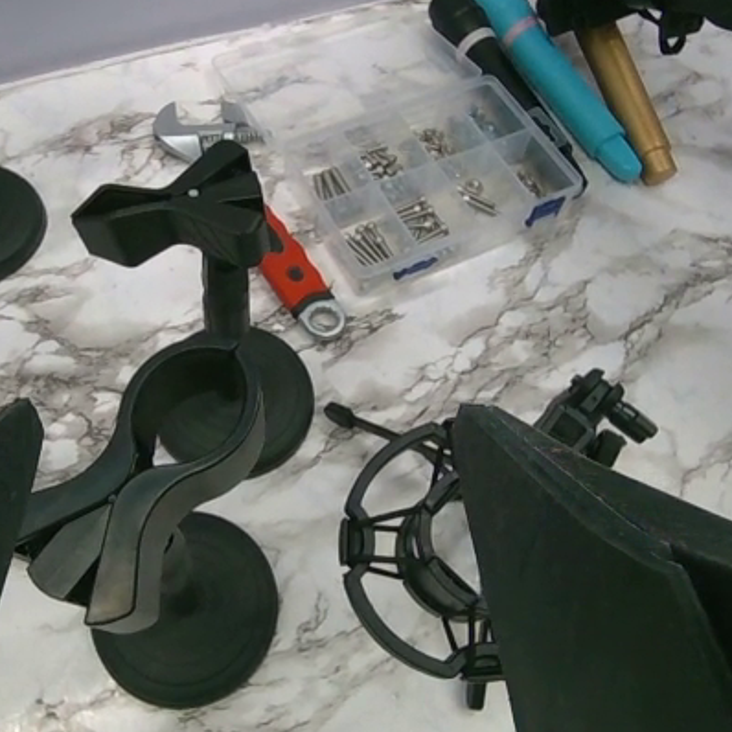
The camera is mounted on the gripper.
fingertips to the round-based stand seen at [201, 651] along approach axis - 40 mm
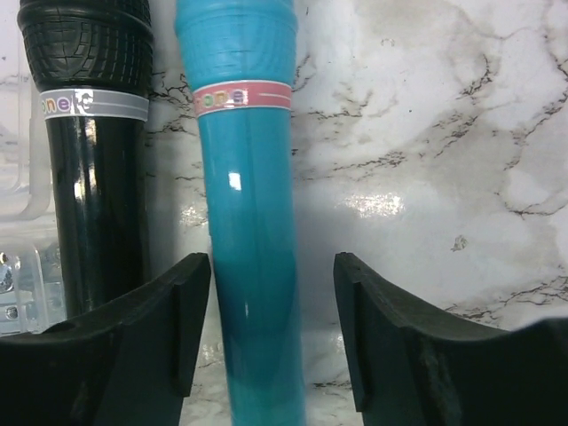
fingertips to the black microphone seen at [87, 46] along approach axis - 40 mm
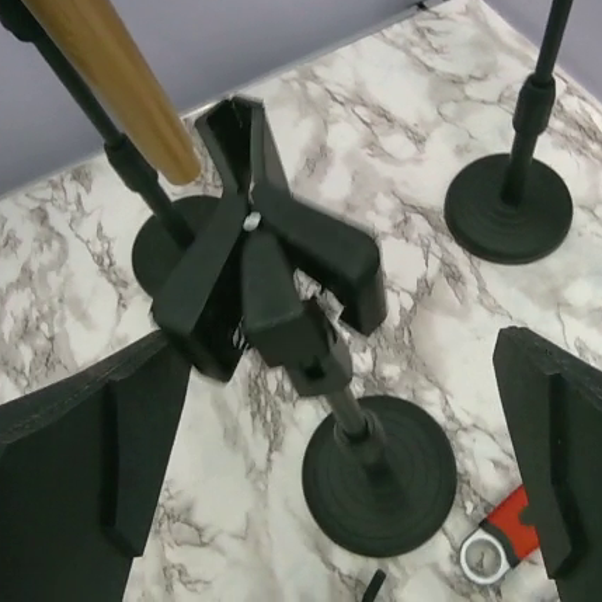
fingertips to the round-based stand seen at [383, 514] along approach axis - 30 mm
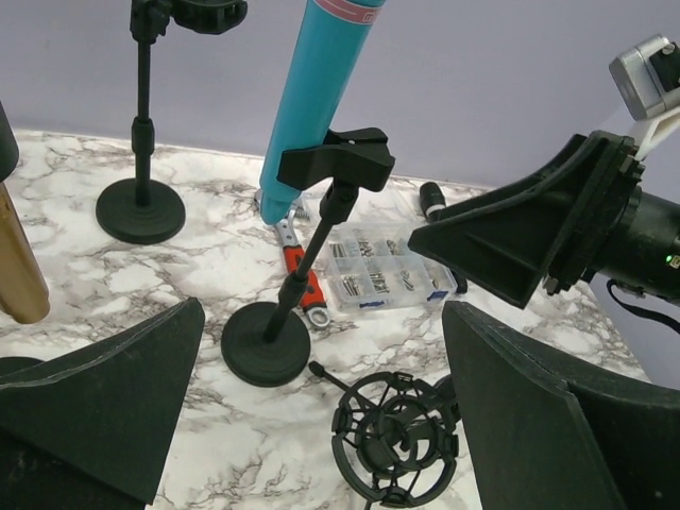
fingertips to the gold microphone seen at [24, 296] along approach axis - 79 mm
